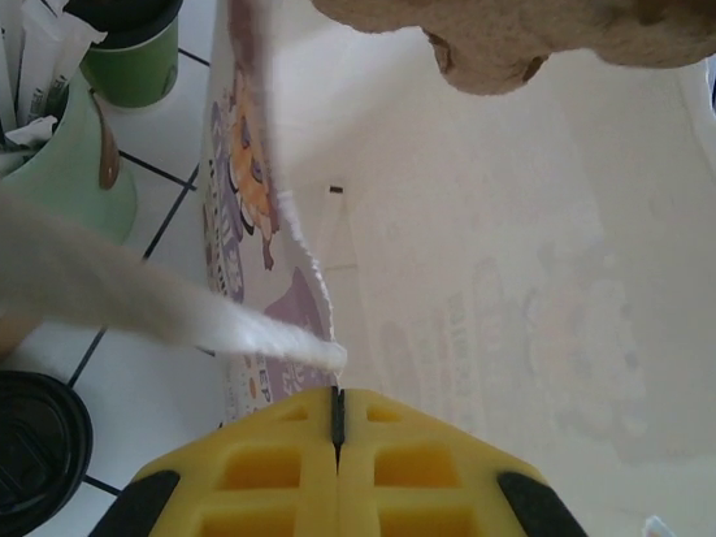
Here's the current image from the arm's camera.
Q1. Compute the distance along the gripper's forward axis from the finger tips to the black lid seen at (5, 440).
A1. It's 14.1 centimeters.

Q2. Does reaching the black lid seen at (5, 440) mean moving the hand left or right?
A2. Left.

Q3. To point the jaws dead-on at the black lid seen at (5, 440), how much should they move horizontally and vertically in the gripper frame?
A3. Move the gripper 19.2 centimeters to the left and 17.0 centimeters down.

